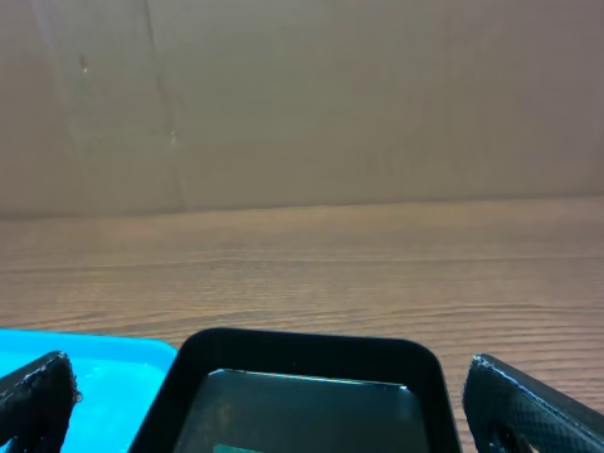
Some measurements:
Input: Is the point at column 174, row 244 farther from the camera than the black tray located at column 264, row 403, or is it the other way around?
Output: the point at column 174, row 244
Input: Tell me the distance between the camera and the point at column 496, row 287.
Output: 0.435 m
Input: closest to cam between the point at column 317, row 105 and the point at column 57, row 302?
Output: the point at column 57, row 302
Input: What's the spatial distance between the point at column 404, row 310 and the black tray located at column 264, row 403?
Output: 0.172 m
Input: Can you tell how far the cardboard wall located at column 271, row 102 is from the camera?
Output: 0.569 m
